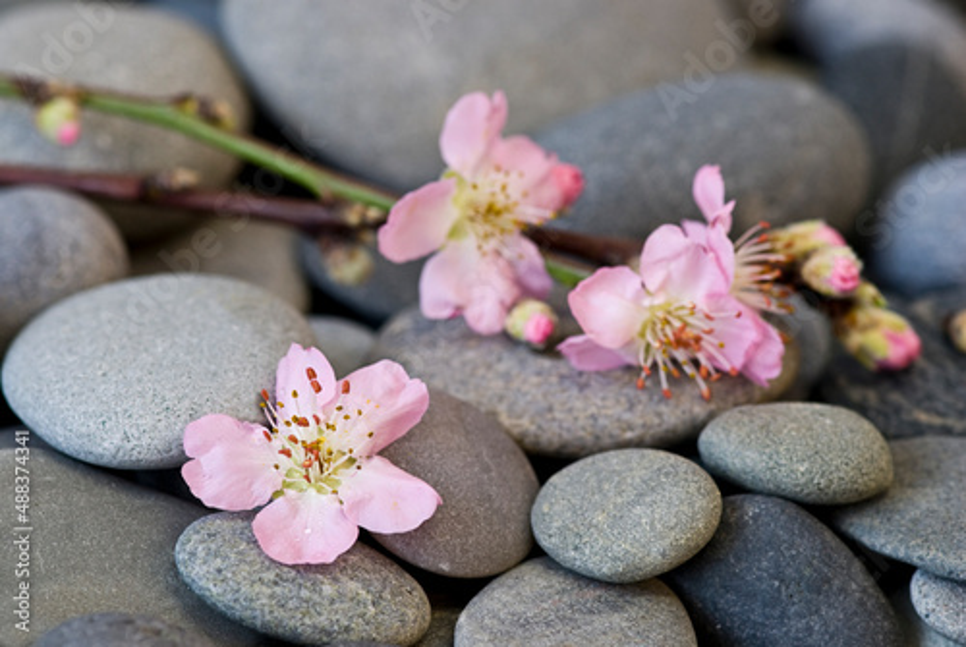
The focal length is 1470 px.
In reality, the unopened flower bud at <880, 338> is 0.010 metres wide.
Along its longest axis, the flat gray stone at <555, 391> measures 0.063 metres.
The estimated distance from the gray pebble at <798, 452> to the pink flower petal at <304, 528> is 0.070 metres.
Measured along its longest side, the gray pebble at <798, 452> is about 0.028 metres.
